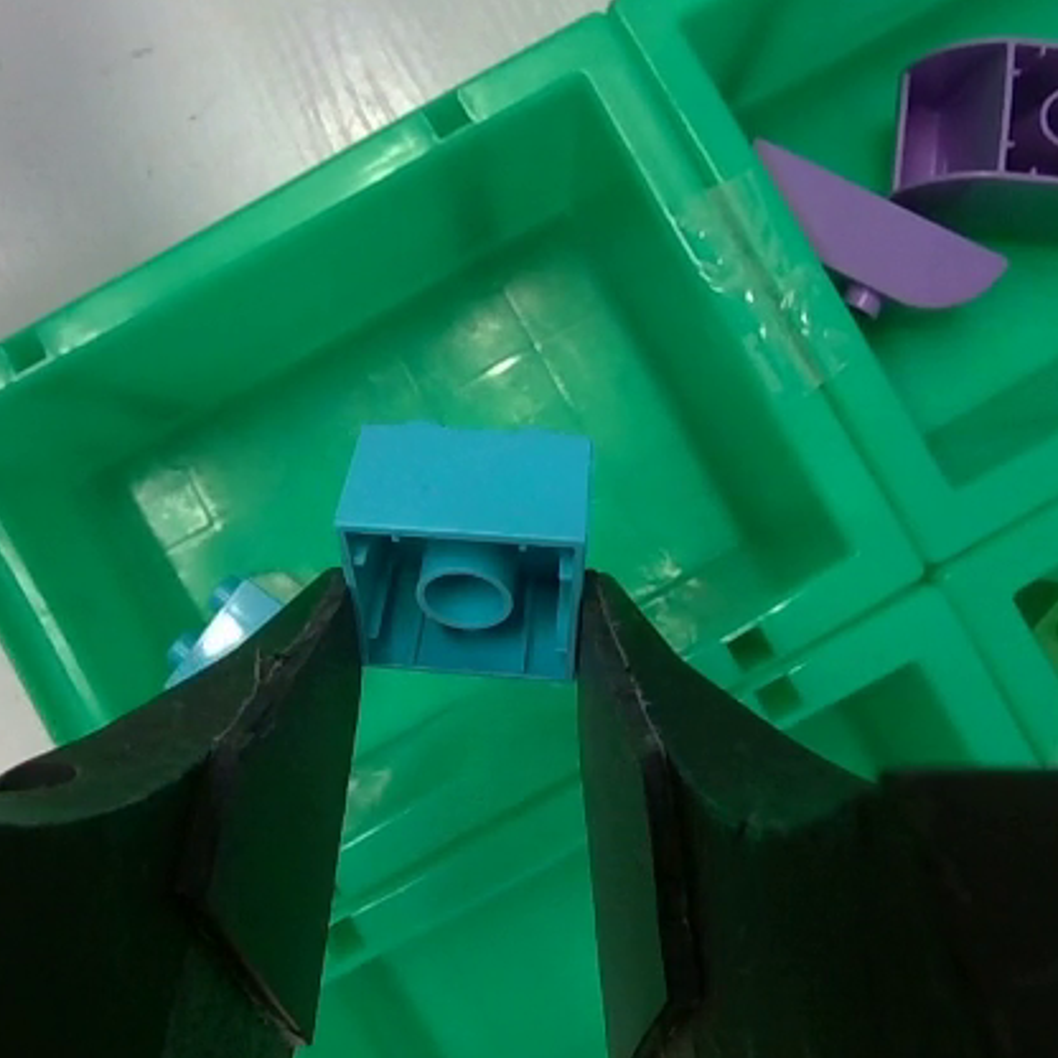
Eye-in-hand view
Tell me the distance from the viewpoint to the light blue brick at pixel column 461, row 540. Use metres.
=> 0.125 metres
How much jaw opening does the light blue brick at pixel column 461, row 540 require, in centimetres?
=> 3.1 centimetres
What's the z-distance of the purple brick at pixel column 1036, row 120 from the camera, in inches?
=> 8.6 inches
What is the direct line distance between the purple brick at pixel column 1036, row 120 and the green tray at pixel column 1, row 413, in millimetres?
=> 225 millimetres
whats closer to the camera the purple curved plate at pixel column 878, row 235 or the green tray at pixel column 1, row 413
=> the green tray
